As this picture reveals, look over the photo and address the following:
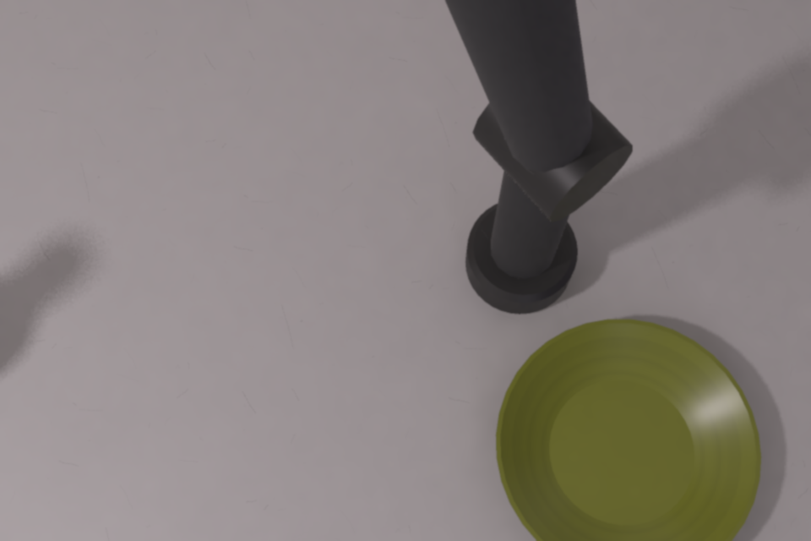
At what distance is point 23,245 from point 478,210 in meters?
0.319

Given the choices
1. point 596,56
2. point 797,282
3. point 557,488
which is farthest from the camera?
point 596,56

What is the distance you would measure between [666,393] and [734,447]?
5.4 cm

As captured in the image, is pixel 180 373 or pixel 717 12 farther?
pixel 717 12

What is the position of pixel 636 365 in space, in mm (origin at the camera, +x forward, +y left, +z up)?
(693, -152, -62)

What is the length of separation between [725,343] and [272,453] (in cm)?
31.0

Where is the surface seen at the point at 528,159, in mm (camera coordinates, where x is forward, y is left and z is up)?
(500, -58, 53)

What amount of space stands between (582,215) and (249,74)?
0.864 ft

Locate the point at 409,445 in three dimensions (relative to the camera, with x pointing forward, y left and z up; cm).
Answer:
(68.7, -0.2, -11.4)

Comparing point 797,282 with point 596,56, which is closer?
point 797,282

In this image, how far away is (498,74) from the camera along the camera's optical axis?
1.255 feet

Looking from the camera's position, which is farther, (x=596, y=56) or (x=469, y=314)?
(x=596, y=56)

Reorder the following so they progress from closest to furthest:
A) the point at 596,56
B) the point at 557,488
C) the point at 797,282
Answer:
1. the point at 557,488
2. the point at 797,282
3. the point at 596,56

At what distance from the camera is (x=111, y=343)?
711 millimetres

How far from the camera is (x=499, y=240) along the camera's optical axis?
2.133 ft

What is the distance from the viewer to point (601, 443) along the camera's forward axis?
682 mm

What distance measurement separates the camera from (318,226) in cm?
73.6

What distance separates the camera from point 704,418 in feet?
2.234

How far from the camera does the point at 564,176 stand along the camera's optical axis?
20.07 inches

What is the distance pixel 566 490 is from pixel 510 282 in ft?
0.451

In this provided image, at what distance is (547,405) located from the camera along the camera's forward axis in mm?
686

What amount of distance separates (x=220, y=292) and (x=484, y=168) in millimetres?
205

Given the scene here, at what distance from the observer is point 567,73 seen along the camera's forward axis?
0.398 m
